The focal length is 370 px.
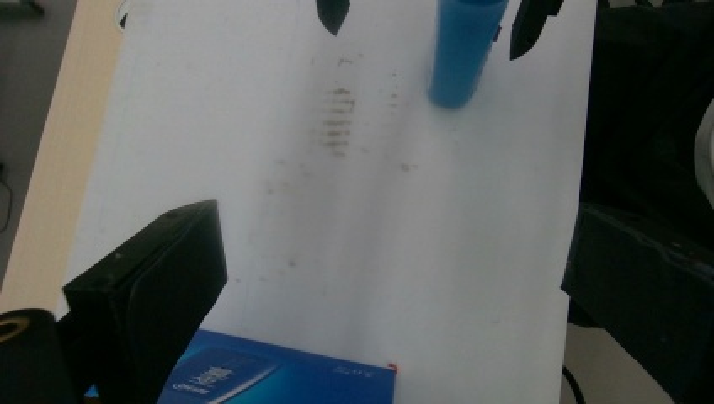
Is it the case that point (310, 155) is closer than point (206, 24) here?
Yes

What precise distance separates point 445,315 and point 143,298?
0.309 meters

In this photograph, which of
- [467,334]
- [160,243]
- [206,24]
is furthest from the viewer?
[206,24]

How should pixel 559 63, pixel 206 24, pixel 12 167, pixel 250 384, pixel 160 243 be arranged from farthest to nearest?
pixel 12 167
pixel 206 24
pixel 559 63
pixel 250 384
pixel 160 243

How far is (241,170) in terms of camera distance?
0.379 meters

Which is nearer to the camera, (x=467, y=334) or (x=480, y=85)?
(x=467, y=334)

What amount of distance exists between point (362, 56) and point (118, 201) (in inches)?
11.94

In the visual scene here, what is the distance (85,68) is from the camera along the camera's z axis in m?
0.439

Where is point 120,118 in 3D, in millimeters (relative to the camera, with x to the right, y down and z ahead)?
(-264, -93, 405)

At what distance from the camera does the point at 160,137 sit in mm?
396

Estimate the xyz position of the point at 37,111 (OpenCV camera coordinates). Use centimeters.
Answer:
(-107.8, -30.5, 122.3)

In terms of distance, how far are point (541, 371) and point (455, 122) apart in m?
0.240

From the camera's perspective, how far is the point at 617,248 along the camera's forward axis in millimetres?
75

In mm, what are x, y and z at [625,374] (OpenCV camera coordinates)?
(664, 427, 898)

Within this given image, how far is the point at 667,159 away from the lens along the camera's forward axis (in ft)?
1.384

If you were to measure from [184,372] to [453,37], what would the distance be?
293 mm

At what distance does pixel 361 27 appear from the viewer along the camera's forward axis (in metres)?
0.384

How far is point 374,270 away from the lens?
1.144 ft

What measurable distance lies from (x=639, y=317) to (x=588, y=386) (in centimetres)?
107.1

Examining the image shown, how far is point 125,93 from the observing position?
40.8 cm

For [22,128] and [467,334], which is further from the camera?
[22,128]

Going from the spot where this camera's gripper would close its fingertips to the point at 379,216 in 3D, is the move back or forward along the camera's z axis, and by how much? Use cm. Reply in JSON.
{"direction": "forward", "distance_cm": 24.2}

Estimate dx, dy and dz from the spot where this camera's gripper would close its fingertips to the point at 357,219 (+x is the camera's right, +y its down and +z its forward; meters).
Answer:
(-0.009, 0.009, 0.244)

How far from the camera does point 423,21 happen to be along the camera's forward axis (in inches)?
14.85

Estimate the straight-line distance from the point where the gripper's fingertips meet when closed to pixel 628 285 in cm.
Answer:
6.1

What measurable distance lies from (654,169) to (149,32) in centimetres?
60.6

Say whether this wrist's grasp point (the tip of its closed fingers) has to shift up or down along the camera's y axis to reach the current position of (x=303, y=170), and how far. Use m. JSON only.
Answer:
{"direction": "up", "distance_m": 0.039}
